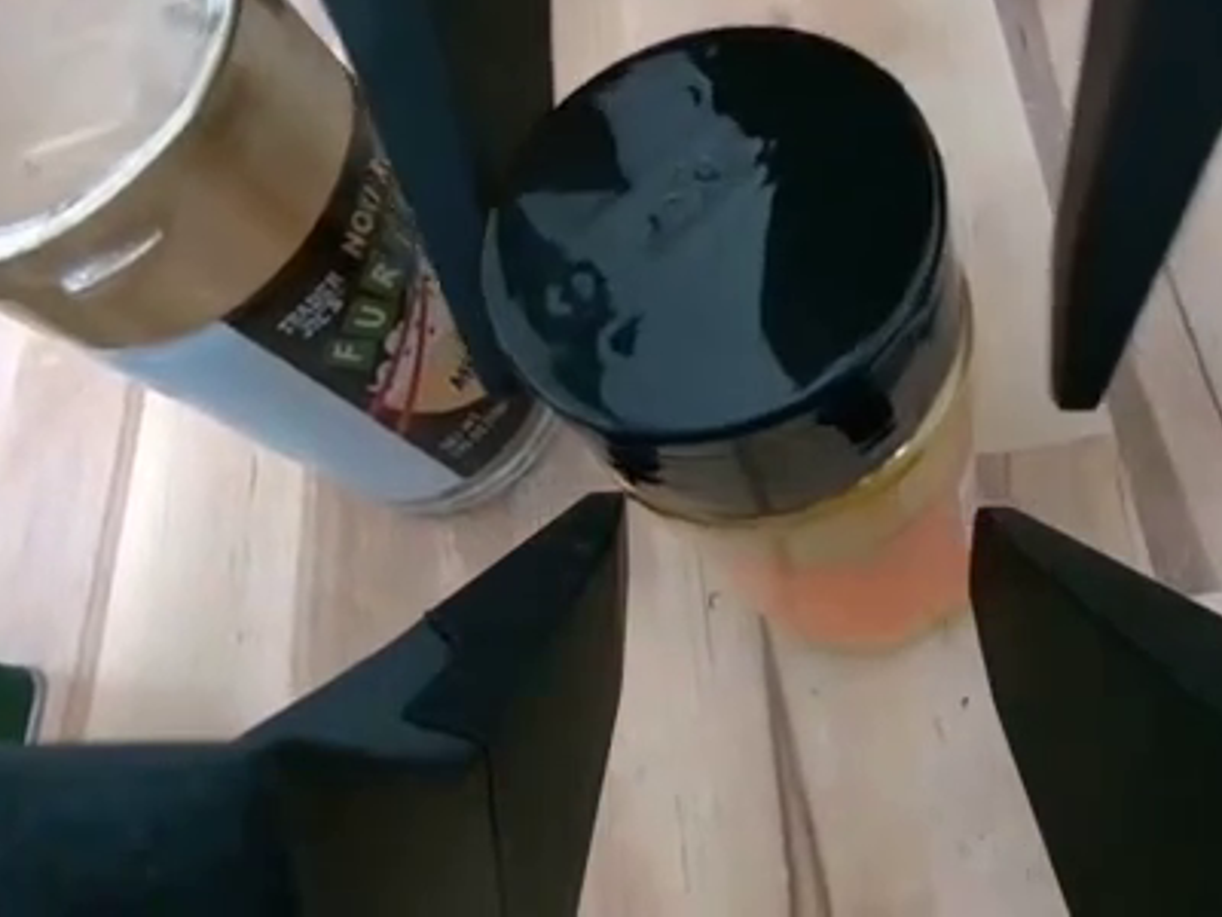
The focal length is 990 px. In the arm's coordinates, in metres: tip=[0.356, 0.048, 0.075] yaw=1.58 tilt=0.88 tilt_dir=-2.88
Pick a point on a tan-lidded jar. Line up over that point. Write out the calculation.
Tan-lidded jar: at (53, 77)
Going straight down, the gripper lands at: (808, 541)
Gap right in the image: about -0.093 m
Gap up in the image: about 0.062 m
Image right, in the arm's axes = (cos(yaw), sin(yaw)) = (cos(1.58), sin(1.58)) = (-0.009, 1.000)
Image up, in the arm's axes = (-sin(yaw), cos(yaw)) = (-1.000, -0.009)
Move = gap right * image right + gap up * image up = -0.093 * (-0.009, 1.000) + 0.062 * (-1.000, -0.009) = (-0.061, -0.094) m
New position = tip + move = (0.356, 0.048) + (-0.061, -0.094) = (0.295, -0.046) m
Length of the move = sqrt((-0.061)^2 + (-0.094)^2) = 0.112 m
Already lined up (within 0.02 m)? 0.112 >= 0.02, so no
